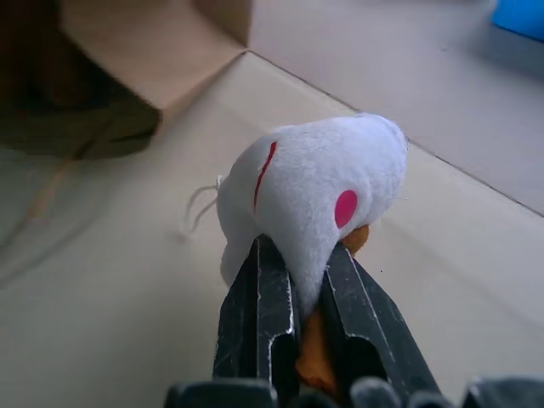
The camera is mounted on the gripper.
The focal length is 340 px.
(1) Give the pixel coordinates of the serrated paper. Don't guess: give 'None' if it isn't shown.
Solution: None
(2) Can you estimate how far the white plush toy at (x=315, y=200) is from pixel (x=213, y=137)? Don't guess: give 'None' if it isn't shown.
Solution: 13.3 centimetres.
